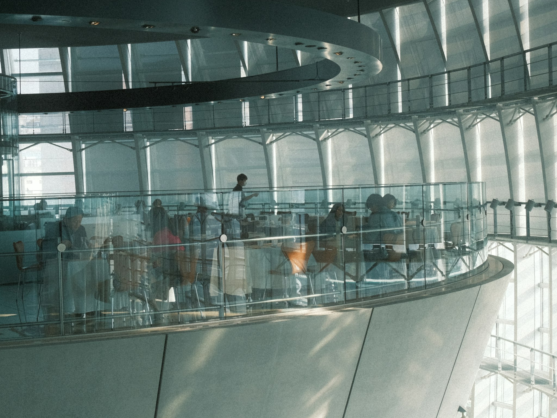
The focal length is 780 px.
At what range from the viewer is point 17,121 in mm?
14090

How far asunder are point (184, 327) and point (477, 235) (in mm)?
5267

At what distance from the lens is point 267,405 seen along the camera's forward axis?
7077mm

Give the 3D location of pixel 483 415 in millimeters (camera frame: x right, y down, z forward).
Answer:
(5577, 5622, 21484)

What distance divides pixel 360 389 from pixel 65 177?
19.4m

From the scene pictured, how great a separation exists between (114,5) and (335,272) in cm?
352

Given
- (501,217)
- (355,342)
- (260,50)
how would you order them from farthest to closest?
(260,50) > (501,217) > (355,342)

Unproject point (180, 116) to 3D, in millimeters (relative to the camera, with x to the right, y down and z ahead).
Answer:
(-3065, -2869, 24271)

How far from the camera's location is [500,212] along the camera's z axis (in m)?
19.3

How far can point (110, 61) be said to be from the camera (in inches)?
947

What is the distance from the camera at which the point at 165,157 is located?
990 inches

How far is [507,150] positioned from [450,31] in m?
3.45

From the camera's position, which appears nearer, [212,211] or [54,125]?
[212,211]

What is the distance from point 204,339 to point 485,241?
5.92 metres

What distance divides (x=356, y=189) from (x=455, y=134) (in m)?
10.5

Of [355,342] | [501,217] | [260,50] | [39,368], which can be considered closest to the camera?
[39,368]

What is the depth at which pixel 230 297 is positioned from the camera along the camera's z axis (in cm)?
699

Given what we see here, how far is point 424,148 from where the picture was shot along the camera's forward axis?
21479 millimetres

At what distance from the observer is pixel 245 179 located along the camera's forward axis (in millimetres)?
13224

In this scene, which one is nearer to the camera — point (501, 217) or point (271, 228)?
point (271, 228)

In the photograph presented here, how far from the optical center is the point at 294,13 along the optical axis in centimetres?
919

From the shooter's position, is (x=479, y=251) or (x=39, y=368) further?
(x=479, y=251)

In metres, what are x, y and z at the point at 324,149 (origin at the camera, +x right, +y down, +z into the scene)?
(1.39, -1.81, 23.74)
